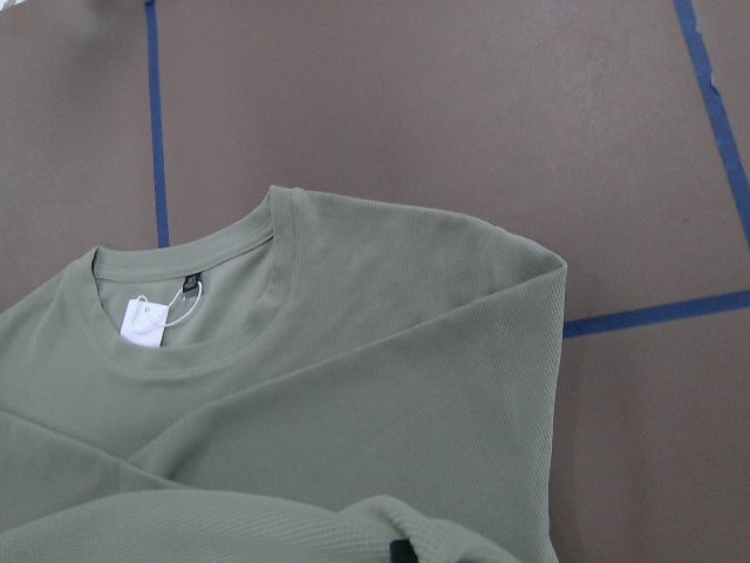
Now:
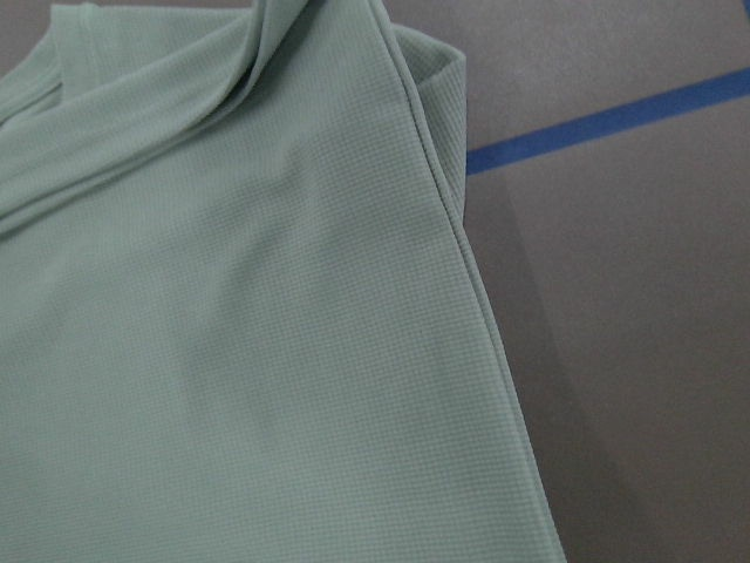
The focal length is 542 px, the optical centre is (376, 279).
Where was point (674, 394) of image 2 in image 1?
[701, 505]
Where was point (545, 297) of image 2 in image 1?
[616, 430]
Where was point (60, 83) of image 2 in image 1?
[271, 237]
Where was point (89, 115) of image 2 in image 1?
[294, 265]
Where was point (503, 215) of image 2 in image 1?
[589, 371]
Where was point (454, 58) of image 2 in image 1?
[560, 265]
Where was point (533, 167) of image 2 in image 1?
[611, 341]
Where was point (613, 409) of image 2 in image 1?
[660, 511]
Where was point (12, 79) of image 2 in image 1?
[235, 231]
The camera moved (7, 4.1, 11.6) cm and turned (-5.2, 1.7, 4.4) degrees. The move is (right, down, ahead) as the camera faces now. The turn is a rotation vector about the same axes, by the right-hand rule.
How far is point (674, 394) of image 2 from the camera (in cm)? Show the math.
In image 1: (701, 505)
Lens distortion: small
Without the rotation = (701, 505) rotated by (5.2, -1.7, -4.4) degrees = (684, 423)
Parallax in y = 423 − 394 = 29 px
Pixels from centre = 423 − 279 = 144 px
Depth = (focal length × move down − pixels from centre × move ahead) ÷ parallax = (542 × 4.1 − 144 × 11.6) ÷ 29 = (2222.2 − 1670.4) ÷ 29 = 551.8 ÷ 29 = 19.0 cm
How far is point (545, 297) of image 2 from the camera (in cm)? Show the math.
In image 1: (616, 430)
Lens distortion: small
Without the rotation = (616, 430) rotated by (5.2, -1.7, -4.4) degrees = (601, 359)
Parallax in y = 359 − 297 = 62 px
Pixels from centre = 359 − 279 = 80 px
Depth = (focal length × move down − pixels from centre × move ahead) ÷ parallax = (542 × 4.1 − 80 × 11.6) ÷ 62 = (2222.2 − 928) ÷ 62 = 1294.2 ÷ 62 = 20.9 cm
